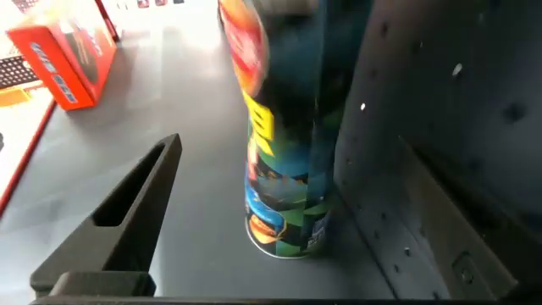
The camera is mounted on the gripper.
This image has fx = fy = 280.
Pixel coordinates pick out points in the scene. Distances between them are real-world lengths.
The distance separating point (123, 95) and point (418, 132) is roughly 363 millimetres.
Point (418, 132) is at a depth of 132 millimetres.
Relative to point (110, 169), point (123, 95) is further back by 91 millimetres.
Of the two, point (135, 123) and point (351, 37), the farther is point (135, 123).
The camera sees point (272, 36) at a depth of 90 millimetres.
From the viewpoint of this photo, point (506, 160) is 92 millimetres away.
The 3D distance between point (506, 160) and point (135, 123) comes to 337 millimetres.
